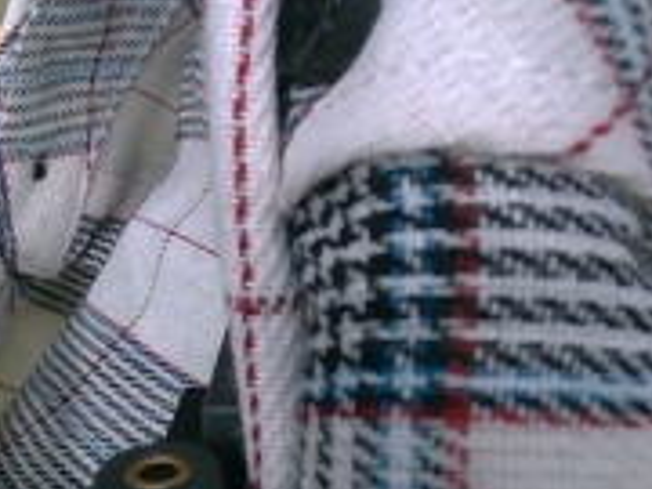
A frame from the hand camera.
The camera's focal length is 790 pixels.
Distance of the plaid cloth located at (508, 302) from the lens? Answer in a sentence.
Along the camera's viewing axis, the plaid cloth located at (508, 302) is 5.5 cm out.
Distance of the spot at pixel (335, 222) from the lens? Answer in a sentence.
Along the camera's viewing axis, the spot at pixel (335, 222) is 6.2 cm out.
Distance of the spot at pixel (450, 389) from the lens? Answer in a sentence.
Along the camera's viewing axis, the spot at pixel (450, 389) is 5.5 cm out.
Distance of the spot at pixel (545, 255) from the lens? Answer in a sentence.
Along the camera's viewing axis, the spot at pixel (545, 255) is 5.6 cm out.
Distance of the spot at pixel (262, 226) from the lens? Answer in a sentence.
Along the camera's viewing axis, the spot at pixel (262, 226) is 6.8 cm out.
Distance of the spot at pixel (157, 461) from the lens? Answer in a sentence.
Along the camera's viewing axis, the spot at pixel (157, 461) is 8.4 cm out.
